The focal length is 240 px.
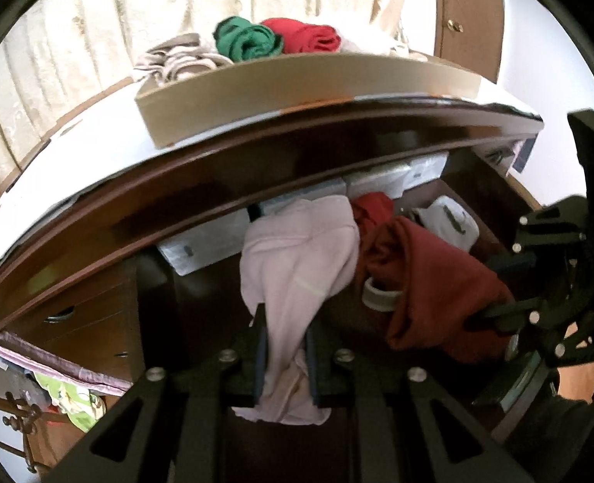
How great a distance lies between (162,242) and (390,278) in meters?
0.182

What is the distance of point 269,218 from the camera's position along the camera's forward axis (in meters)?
0.145

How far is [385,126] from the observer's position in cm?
13.8

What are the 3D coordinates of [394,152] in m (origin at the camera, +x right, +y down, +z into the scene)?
(0.079, -0.072, 0.171)

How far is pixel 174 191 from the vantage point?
4.36 inches

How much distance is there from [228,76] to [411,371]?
5.55 inches

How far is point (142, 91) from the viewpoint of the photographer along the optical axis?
0.338 ft

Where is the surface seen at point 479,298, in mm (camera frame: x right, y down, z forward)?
(97, 29, 95)

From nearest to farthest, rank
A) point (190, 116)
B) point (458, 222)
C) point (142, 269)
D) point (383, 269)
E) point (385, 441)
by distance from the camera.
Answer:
point (385, 441) → point (190, 116) → point (383, 269) → point (142, 269) → point (458, 222)

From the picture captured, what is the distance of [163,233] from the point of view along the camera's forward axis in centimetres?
13.5

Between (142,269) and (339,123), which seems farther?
(142,269)

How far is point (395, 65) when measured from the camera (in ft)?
0.369

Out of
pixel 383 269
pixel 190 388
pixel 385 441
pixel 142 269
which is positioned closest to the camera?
pixel 385 441

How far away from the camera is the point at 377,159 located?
17.0 centimetres

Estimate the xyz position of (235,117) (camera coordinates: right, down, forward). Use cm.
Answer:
(-3.0, -6.2, 10.4)

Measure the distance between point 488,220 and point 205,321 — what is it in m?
0.374

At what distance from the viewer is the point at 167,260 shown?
204 millimetres

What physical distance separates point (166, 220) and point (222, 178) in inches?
1.72

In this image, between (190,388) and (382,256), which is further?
(382,256)

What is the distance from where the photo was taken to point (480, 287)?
3.81 inches

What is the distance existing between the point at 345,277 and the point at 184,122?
112 millimetres

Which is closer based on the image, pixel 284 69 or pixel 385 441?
pixel 385 441
